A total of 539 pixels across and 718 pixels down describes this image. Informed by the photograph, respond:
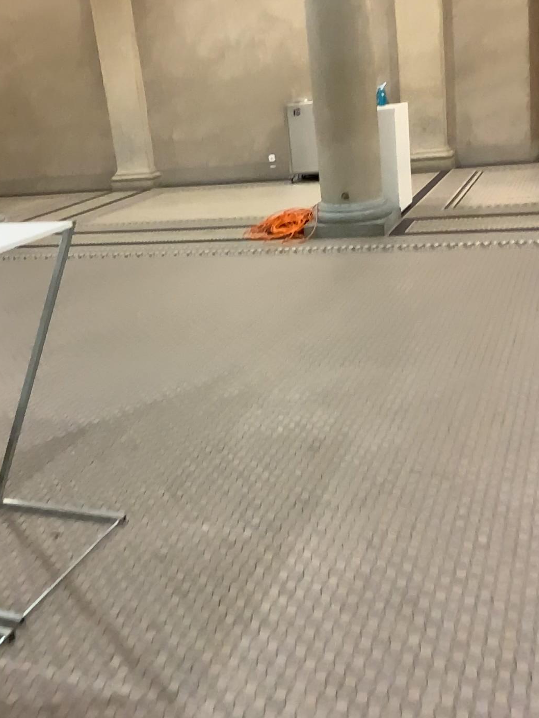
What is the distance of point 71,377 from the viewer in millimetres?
4414

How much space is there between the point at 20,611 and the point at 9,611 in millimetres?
35

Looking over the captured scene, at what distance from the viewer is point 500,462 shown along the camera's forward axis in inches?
122

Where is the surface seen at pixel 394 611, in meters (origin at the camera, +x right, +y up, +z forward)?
(0.35, -0.70, 2.37)

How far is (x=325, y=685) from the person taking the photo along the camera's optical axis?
2.12 m

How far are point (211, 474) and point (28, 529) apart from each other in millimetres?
706

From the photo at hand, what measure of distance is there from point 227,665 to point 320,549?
589 millimetres

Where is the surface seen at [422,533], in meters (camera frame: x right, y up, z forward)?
(0.49, -0.56, 2.73)

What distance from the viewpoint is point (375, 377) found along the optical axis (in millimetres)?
4007

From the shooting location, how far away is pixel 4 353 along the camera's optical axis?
4.85 metres

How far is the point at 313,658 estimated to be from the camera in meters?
2.22

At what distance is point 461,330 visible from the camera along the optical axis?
4535mm

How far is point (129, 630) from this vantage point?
7.83 ft

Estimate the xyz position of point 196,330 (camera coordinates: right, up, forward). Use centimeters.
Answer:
(-43, 17, 486)

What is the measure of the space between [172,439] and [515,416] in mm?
1433

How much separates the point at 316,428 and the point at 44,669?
1.60 metres

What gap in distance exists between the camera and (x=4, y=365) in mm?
4654
